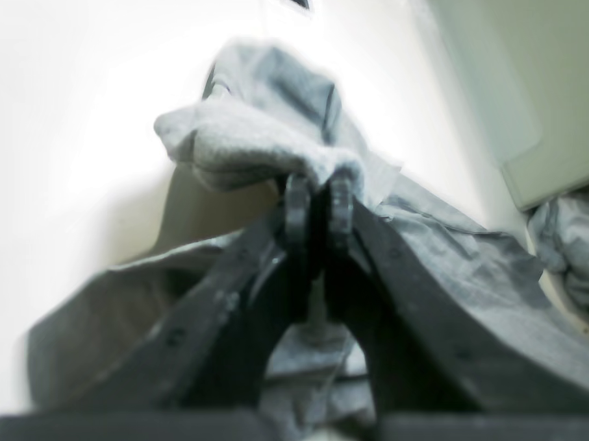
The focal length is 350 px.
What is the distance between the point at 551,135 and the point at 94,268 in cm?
81.9

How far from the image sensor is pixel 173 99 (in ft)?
1.144

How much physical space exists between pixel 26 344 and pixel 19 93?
18.6 centimetres

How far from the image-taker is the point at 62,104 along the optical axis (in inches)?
11.47

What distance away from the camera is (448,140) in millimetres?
637

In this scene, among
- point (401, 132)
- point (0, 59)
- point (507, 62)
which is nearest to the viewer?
point (0, 59)

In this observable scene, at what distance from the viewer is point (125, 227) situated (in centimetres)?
27.4

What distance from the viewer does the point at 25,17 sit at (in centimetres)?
30.8

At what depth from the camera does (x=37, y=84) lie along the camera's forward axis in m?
0.288

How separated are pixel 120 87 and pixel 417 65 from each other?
58.6 centimetres

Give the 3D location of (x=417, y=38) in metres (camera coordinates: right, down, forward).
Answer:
(0.275, -0.404, 0.763)

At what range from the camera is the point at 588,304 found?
0.619 metres

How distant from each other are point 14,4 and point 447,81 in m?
0.737

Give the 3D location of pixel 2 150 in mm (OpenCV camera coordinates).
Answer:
(-199, -48, 256)

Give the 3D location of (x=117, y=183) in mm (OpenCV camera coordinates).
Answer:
(-136, -28, 286)

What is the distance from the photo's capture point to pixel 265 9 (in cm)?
50.2

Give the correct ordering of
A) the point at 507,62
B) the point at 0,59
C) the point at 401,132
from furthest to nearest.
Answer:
1. the point at 507,62
2. the point at 401,132
3. the point at 0,59

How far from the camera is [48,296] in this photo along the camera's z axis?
0.760ft

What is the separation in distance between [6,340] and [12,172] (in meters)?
0.112

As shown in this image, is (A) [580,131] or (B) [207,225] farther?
(A) [580,131]

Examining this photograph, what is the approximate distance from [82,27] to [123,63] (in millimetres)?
45

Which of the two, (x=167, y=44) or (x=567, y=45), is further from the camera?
(x=567, y=45)

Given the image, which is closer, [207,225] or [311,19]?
[207,225]
